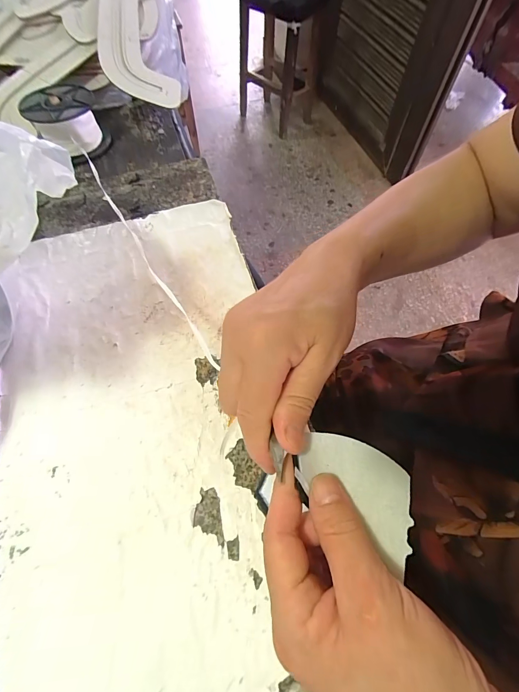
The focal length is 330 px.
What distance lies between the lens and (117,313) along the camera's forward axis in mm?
330

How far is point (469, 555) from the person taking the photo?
1.026 feet

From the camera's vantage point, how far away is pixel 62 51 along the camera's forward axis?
1.647 feet

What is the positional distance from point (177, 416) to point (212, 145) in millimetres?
1857

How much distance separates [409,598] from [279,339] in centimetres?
13.0

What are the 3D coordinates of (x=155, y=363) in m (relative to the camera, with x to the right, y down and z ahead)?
(-0.098, 0.016, 0.305)

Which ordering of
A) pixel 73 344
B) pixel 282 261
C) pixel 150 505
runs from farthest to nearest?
1. pixel 282 261
2. pixel 73 344
3. pixel 150 505

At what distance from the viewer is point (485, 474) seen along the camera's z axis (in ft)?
0.95

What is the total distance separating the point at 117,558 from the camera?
234 mm

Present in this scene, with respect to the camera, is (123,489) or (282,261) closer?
(123,489)

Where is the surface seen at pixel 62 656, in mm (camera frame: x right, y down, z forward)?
(-127, 200, 208)

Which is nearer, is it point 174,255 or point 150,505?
point 150,505

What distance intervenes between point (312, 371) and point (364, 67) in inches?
76.51

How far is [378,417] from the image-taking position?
1.263 feet

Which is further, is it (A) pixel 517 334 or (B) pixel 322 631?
(A) pixel 517 334

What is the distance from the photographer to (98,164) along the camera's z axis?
1.498 feet

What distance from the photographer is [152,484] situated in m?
0.26

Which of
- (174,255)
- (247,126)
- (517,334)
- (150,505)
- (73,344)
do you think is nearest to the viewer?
(150,505)

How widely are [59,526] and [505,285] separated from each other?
1400mm

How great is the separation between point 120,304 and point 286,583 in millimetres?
283

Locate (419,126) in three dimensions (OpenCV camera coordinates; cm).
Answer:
(64.6, -89.1, 136.4)

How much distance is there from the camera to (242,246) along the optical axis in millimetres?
1417

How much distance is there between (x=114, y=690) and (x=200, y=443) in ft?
0.51
